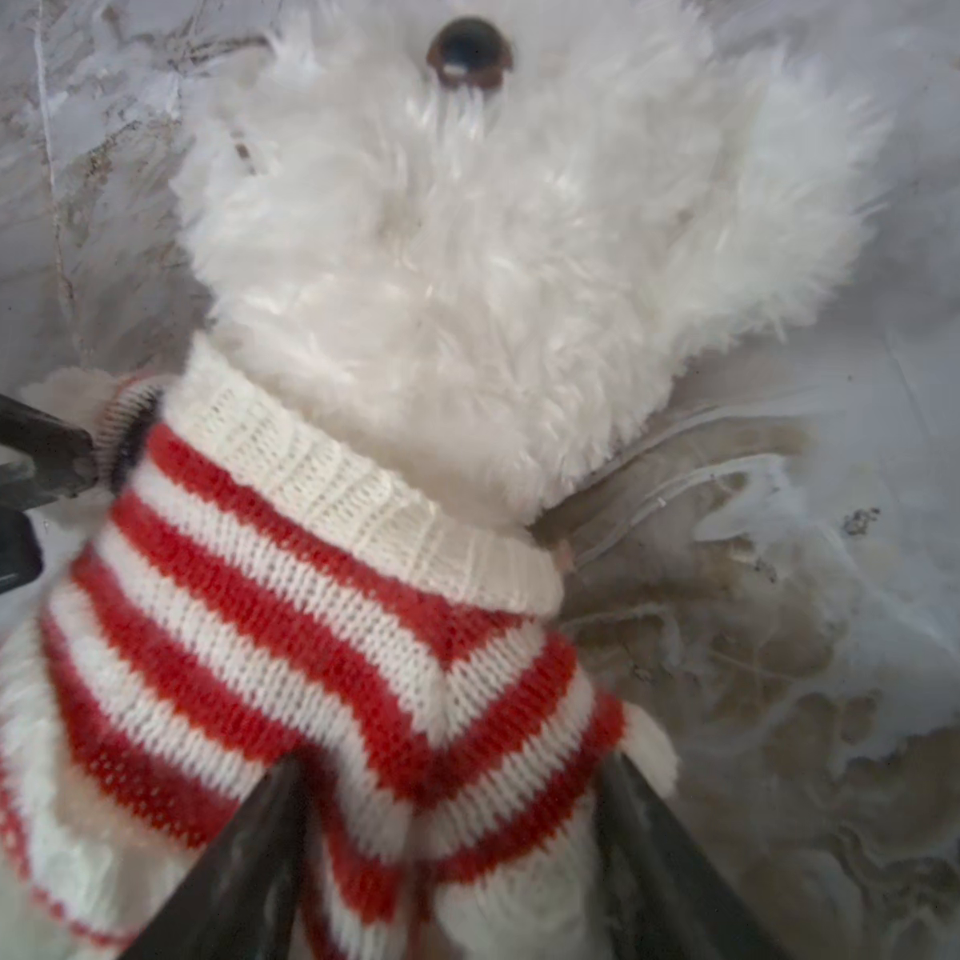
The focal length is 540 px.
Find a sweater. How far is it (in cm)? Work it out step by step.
Location: (278, 608)
Opposite edges: (56, 585), (591, 913)
Span in pixels = √((591 − 56)² + (913 − 585)²) = 628 px
Physical span ≈ 11.7 cm
Depth = focal length × physical span ÷ span in pixels = 540 × 11.7 ÷ 628 = 10.1 cm
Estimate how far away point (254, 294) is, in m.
0.11
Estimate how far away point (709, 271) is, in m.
0.11
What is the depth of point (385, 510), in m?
0.09
